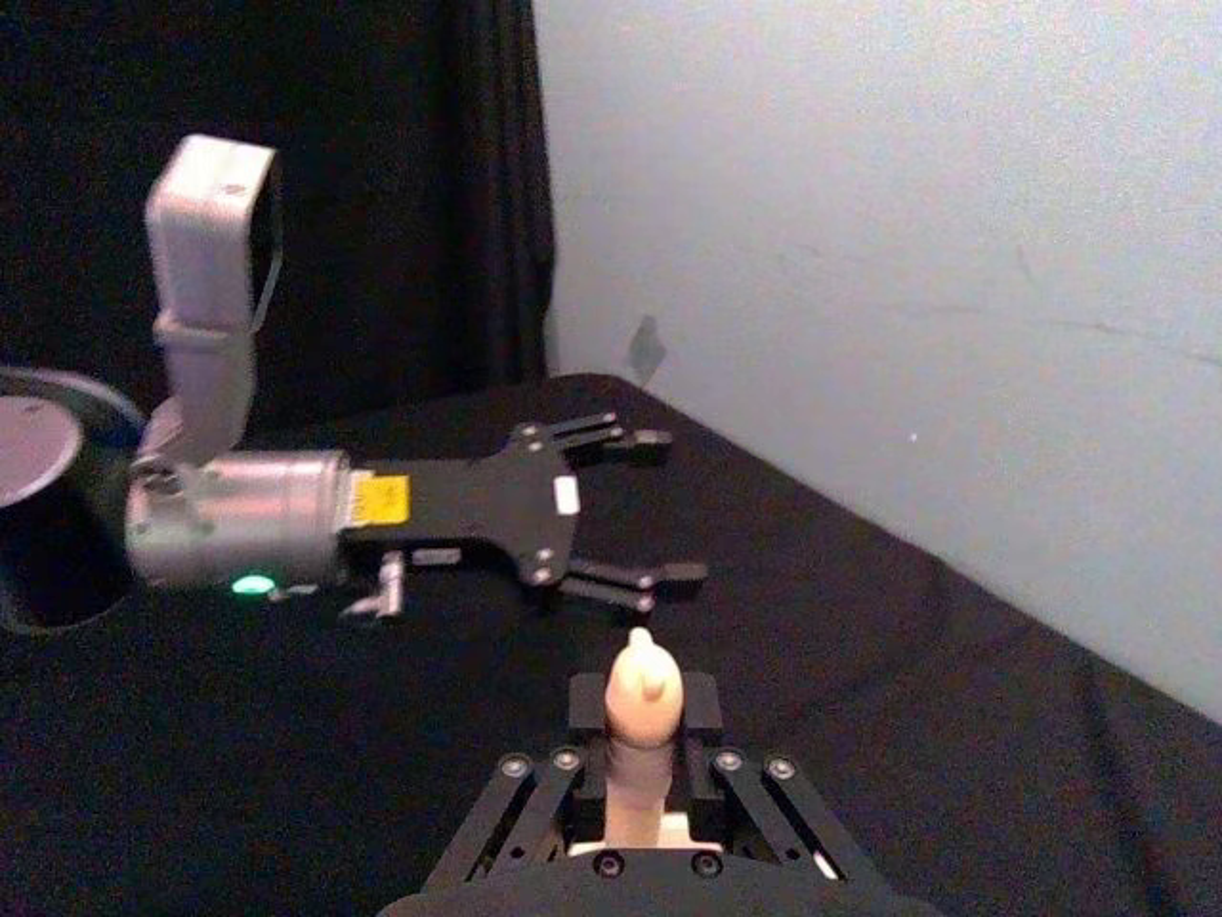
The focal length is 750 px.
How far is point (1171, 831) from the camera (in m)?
0.327
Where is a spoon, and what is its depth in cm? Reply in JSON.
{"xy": [640, 698], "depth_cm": 14.3}
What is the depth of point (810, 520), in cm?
56.1
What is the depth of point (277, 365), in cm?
87.4
